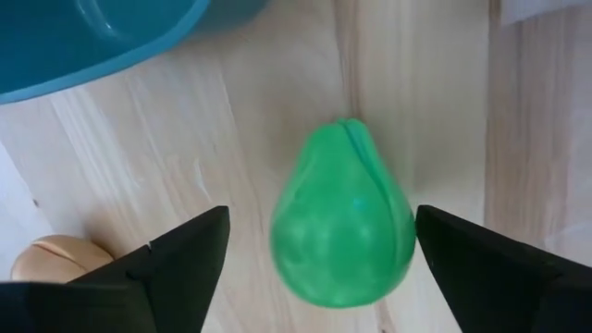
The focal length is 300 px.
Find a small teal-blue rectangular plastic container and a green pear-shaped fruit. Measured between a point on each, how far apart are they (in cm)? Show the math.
Small teal-blue rectangular plastic container: at (72, 41), depth: about 10.7 cm
Green pear-shaped fruit: at (344, 226), depth: about 9.4 cm
Offset in the image plane: about 11.5 cm
Depth offset = 10.7 - 9.4 = 1.3 cm
Distance = sqrt(offset in the image plane^2 + depth offset^2) = sqrt(11.5^2 + 1.3^2) = 11.6 cm
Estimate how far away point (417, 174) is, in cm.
11.5
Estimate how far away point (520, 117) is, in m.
0.100
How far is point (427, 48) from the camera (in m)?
0.098
